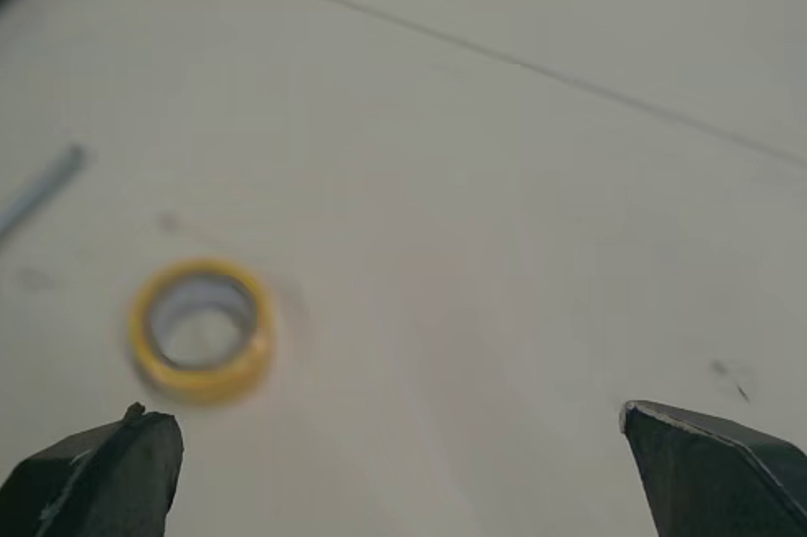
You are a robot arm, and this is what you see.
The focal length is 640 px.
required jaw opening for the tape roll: 42mm
